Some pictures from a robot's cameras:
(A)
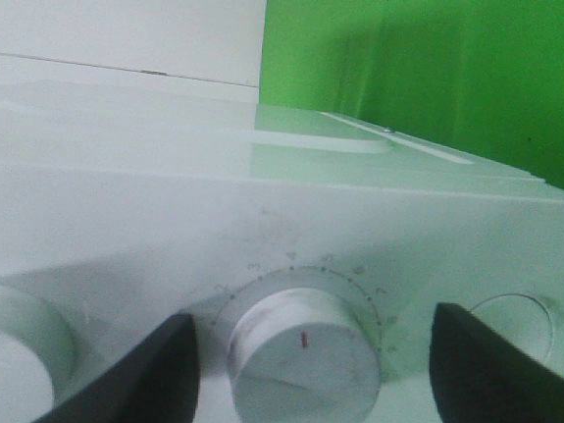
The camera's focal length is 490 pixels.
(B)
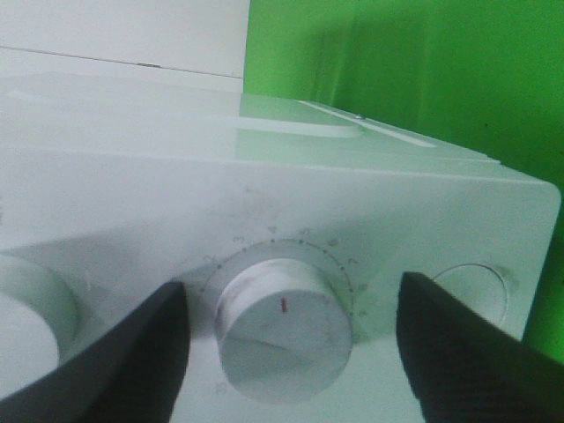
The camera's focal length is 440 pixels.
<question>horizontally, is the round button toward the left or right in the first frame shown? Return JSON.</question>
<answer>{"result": "right"}</answer>
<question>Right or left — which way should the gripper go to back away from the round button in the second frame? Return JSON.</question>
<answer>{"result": "left"}</answer>
